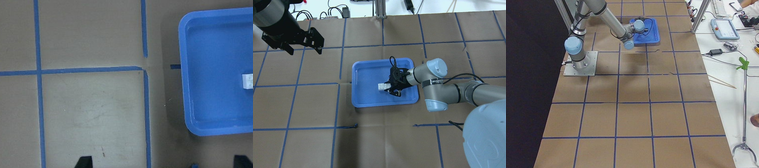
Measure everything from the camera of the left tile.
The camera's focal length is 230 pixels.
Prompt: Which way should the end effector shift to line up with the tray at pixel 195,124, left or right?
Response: right

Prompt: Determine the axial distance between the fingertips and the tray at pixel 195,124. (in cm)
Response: 33.3

